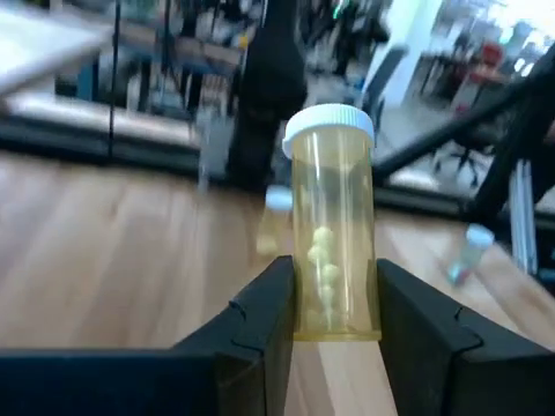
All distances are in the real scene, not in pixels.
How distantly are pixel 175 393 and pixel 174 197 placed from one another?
39.1 cm

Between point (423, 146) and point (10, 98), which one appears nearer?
point (10, 98)

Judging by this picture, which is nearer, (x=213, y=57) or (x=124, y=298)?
(x=124, y=298)

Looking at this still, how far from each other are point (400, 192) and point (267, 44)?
0.28m

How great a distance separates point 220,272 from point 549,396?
298 mm

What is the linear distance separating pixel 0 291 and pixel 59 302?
1.46 inches

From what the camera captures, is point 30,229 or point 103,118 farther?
point 103,118

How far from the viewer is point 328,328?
9.5 centimetres

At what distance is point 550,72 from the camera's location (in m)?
0.43

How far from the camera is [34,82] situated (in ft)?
0.72

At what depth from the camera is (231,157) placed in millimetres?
461

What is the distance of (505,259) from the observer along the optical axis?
1.531 ft

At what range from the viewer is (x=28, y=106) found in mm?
487

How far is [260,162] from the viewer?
1.497 ft

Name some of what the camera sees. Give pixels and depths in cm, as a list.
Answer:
- yellow bottle (333,225): 10.5 cm

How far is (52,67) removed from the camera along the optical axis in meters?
0.24

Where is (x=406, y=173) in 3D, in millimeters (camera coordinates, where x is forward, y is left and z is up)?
(654, -231, 61)

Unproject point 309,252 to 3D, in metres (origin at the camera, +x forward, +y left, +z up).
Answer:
(0.105, -0.009, -0.012)
